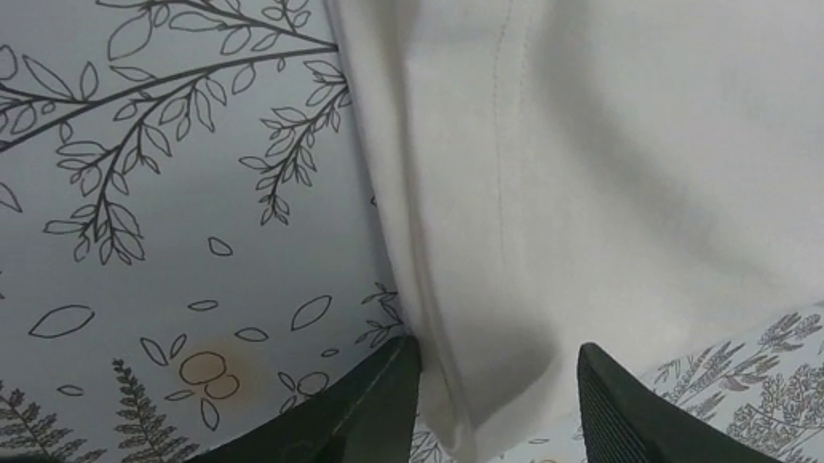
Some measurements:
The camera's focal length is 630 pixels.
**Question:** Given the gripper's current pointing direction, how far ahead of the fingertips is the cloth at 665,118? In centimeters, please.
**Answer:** The cloth at 665,118: 3.5 cm.

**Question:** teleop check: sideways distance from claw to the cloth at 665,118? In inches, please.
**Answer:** Around 1.5 in right.

